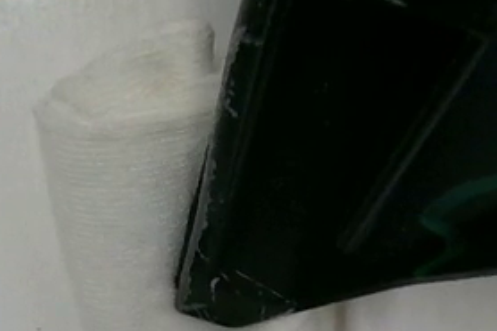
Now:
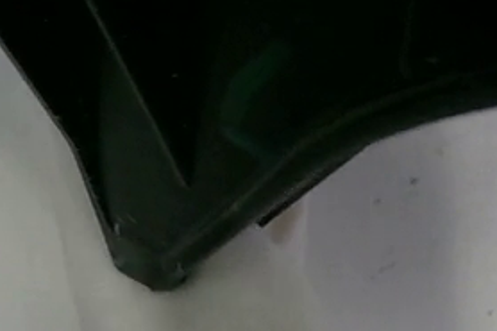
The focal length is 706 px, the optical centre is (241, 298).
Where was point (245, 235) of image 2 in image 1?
moved
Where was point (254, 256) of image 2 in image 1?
moved
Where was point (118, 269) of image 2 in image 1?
on the gripper
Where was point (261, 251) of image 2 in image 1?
moved
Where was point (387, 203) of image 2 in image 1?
out of view
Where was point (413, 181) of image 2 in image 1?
out of view
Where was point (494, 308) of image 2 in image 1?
out of view
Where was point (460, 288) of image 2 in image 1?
out of view
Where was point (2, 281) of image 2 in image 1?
out of view
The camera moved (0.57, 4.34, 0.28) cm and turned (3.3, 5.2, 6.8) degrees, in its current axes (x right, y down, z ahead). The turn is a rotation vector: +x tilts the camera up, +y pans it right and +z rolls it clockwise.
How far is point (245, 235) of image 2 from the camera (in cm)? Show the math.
Same point in image 1: it moved, so can't triangulate
Depth ≈ 12.6 cm
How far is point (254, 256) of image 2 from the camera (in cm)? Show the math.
Same point in image 1: it moved, so can't triangulate
Depth ≈ 12.7 cm
